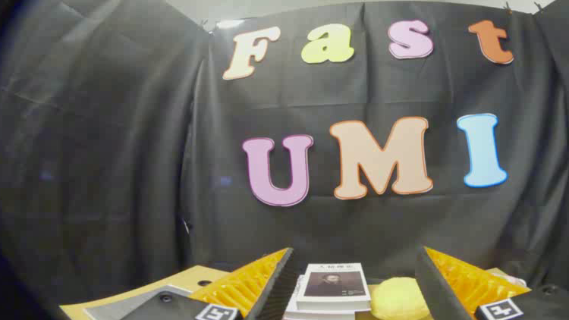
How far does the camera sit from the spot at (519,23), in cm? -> Depth: 61.7cm.
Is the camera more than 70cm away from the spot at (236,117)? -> yes
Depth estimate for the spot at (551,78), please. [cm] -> That's 53.4cm.
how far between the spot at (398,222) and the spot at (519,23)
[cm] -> Straight line: 128.7cm.
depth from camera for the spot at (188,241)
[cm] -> 109.5cm, roughly.
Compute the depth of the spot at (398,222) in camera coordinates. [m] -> It's about 0.806m away.
